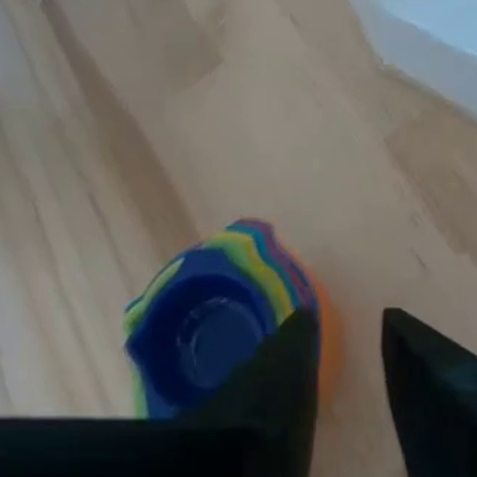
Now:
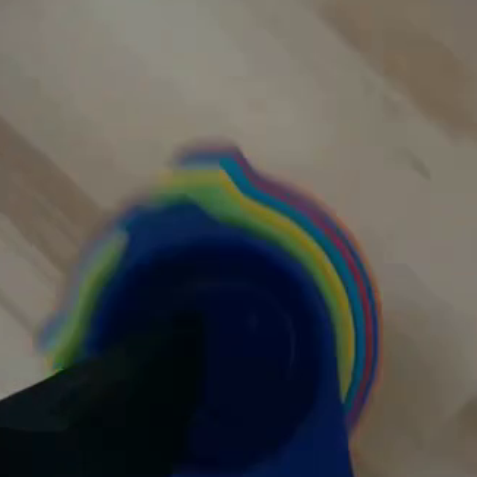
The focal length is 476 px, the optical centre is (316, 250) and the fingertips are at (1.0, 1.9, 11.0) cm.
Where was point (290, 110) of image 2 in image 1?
[341, 205]
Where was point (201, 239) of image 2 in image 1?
[221, 275]
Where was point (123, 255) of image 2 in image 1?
[176, 273]
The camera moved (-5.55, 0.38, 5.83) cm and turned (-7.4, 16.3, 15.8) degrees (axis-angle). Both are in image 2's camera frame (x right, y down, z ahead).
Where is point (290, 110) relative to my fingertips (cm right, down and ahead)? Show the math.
In image 1: (341, 205)
Lens distortion: small
Corrected for the turn = (341, 205) rotated by (7.4, -16.3, -15.8) degrees = (181, 154)
Parallax in x = 181 - 290 = -109 px
Pixels from centre = 181 - 316 = -135 px
Depth = (focal length × move right - pixels from centre × move ahead) / parallax = (476 × (-5.55) - (-135) × 5.83) / (-109) = (-2641.8 - (-787.05)) / (-109) = -1854.75 / (-109) = 17.0 cm
Right of the camera = (x - centre x) × depth / focal length = (290 - 316) × 17.0 / 476 = -0.9 cm
Down from the camera = (y - centre y) × depth / focal length = (110 - 250) × 17.0 / 476 = -5.0 cm
Offset = (right, down, depth) - fingertips = (-0.9, -5.0, 17.0) - (1.0, 1.9, 11.0) = (-1.9, -6.9, 6.0) cm
Between the fingers? no
